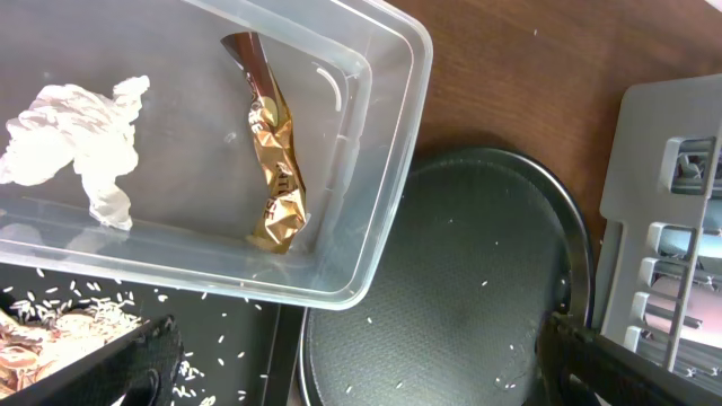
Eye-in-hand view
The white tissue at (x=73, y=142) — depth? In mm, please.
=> Somewhere near 212 mm.
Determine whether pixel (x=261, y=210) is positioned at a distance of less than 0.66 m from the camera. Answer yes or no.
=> yes
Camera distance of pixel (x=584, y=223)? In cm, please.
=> Approximately 42.0 cm.
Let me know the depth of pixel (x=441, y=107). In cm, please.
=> Somewhere near 36.1 cm.
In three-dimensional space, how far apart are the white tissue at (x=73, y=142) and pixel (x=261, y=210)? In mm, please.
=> Around 130 mm.
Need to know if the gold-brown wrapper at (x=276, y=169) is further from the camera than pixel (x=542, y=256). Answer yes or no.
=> no
